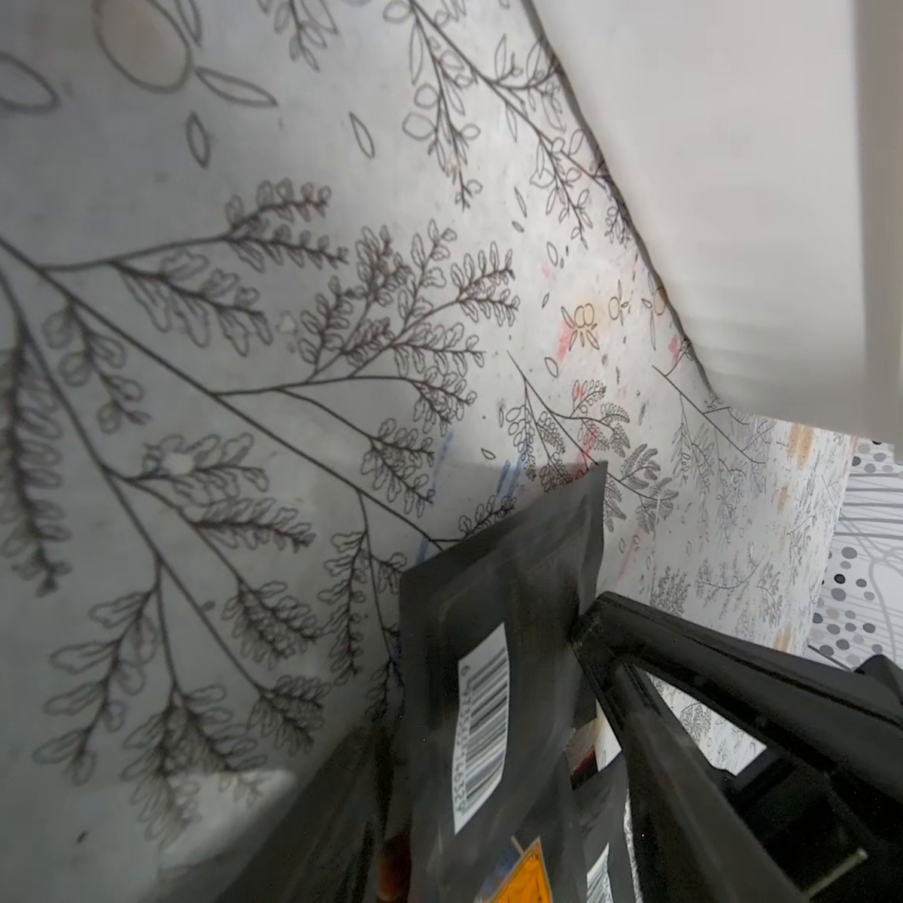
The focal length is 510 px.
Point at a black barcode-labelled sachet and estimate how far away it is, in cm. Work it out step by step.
Pixel: (482, 725)
Endpoints: (477, 809), (486, 636)
Apparent size = sqrt((486 - 477)^2 + (809 - 636)^2) = 173 px
True size: about 3.4 cm
Depth = focal length * true size / apparent size = 510 * 3.4 / 173 = 10.0 cm
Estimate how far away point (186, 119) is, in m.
0.060
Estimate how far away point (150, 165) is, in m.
0.058
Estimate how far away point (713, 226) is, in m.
0.113
